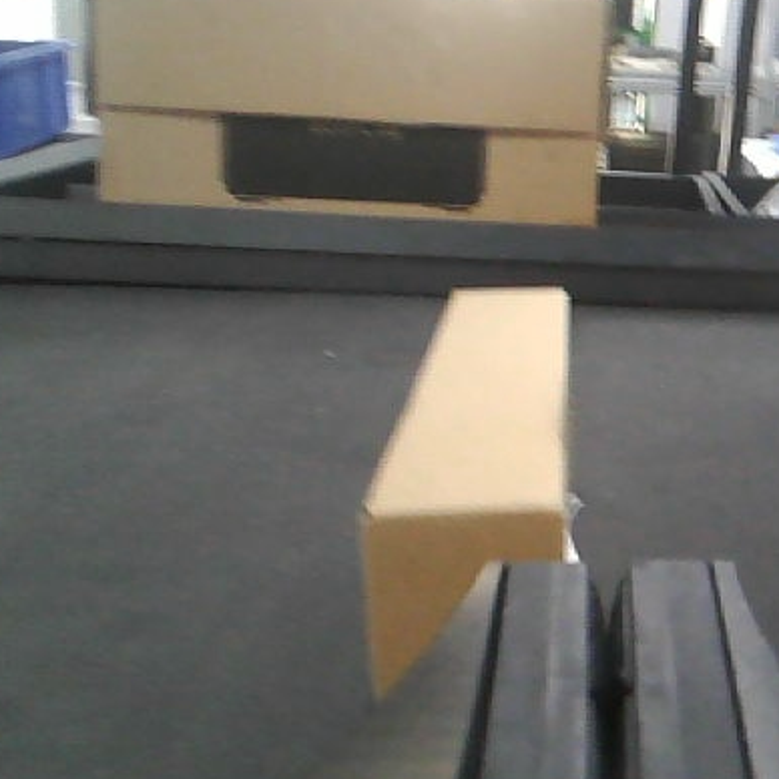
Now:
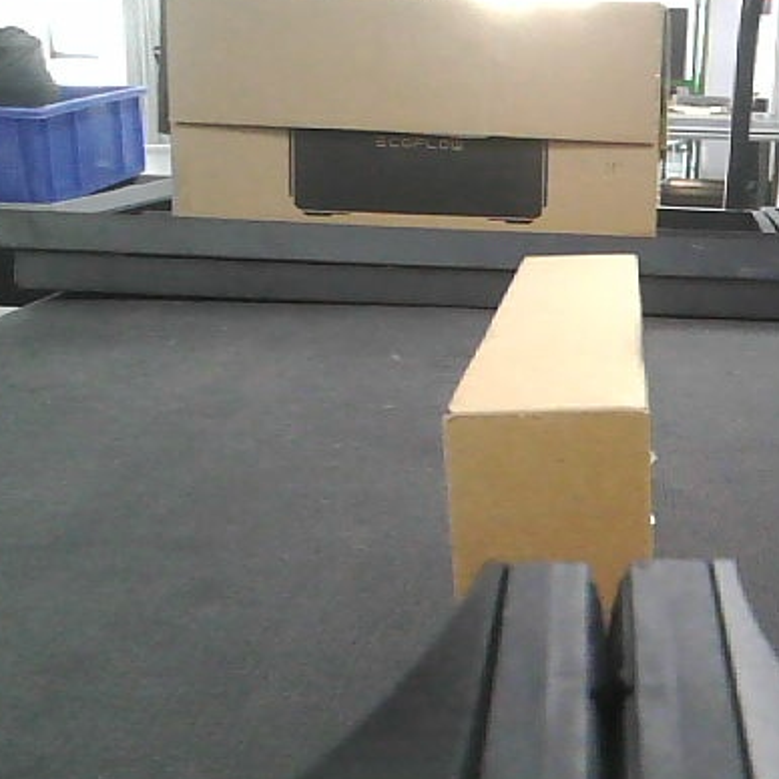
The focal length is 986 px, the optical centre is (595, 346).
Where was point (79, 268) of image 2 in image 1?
[1, 253]
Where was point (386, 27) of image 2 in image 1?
[317, 8]
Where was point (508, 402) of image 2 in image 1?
[419, 496]
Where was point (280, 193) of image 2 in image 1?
[211, 178]
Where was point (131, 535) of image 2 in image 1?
[56, 561]
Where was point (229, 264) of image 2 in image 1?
[159, 250]
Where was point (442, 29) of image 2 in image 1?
[376, 11]
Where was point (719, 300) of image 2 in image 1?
[656, 288]
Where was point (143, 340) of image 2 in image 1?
[69, 334]
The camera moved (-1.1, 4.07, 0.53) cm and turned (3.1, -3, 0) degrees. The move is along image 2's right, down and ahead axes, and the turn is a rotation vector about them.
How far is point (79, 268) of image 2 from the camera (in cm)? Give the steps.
Same point in image 1: (1, 253)
Lens distortion: small
Without the rotation = (1, 253) rotated by (-3.1, 3, 0) degrees = (71, 309)
Disparity in y = 309 - 268 = 41 px
Pixels from centre = 309 - 346 = -37 px
Depth = (focal length · move down - pixels from centre · move ahead) / disparity = (986 · 4.07 - (-37) · 0.53) / 41 = (4013.02 - (-19.61)) / 41 = 4032.63 / 41 = 98.4 cm
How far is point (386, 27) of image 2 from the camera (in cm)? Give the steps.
Same point in image 1: (317, 8)
Lens distortion: small
Without the rotation = (317, 8) rotated by (-3.1, 3, 0) degrees = (376, 71)
Disparity in y = 71 - 27 = 44 px
Pixels from centre = 71 - 346 = -275 px
Depth = (focal length · move down - pixels from centre · move ahead) / disparity = (986 · 4.07 - (-275) · 0.53) / 44 = (4013.02 - (-145.75)) / 44 = 4158.77 / 44 = 94.5 cm
